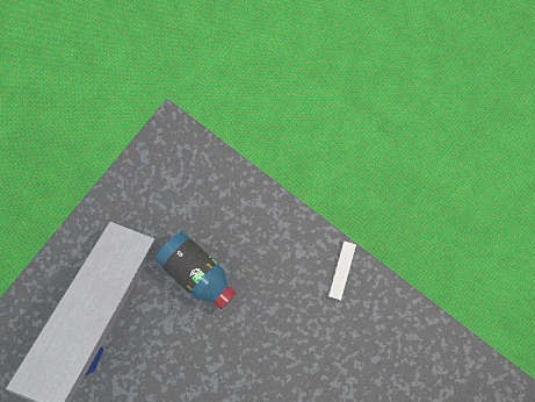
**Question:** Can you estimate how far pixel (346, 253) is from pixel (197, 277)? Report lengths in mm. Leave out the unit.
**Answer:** 202

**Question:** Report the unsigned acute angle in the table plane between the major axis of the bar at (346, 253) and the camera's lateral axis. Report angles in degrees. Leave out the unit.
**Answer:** 73

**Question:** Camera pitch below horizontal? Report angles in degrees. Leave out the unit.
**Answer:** 81

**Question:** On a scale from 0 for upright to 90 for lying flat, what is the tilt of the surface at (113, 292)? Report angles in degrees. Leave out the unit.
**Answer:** 65

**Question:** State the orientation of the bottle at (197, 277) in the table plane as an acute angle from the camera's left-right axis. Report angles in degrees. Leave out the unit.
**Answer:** 42

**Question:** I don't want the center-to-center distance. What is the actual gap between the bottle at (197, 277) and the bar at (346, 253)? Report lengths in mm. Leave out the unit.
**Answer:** 124

